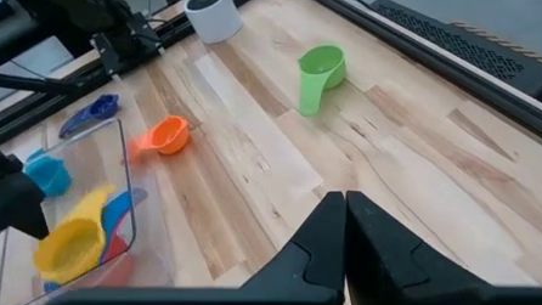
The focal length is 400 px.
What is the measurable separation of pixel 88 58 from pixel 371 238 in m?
1.007

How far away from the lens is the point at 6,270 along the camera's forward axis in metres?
0.601

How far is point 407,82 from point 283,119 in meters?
0.194

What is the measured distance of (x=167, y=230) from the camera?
1.792ft

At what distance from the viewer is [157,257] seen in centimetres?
52.1

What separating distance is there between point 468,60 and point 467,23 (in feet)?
4.467

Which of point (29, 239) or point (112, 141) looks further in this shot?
point (112, 141)

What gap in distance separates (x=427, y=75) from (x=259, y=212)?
1.025ft

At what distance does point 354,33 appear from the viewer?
0.687 metres

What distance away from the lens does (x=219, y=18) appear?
789 millimetres

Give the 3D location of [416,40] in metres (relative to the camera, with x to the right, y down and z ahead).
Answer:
(0.230, -0.177, 0.602)

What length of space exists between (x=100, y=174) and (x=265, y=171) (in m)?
0.296

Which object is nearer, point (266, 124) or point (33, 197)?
point (33, 197)

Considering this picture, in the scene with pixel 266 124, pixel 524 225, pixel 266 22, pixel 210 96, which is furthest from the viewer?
pixel 266 22

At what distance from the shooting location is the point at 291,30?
761 mm

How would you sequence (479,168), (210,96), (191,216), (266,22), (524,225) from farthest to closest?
(266,22)
(210,96)
(191,216)
(479,168)
(524,225)

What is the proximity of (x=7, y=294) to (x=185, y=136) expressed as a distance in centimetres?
31.8

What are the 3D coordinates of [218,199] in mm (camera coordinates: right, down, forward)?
(-70, 64, 549)

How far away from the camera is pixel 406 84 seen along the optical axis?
1.857 feet

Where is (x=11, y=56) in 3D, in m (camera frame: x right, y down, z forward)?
(-0.675, -0.252, 1.082)

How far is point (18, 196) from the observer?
39.0 centimetres

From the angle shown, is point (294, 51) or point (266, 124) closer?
point (266, 124)

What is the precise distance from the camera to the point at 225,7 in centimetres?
78.6
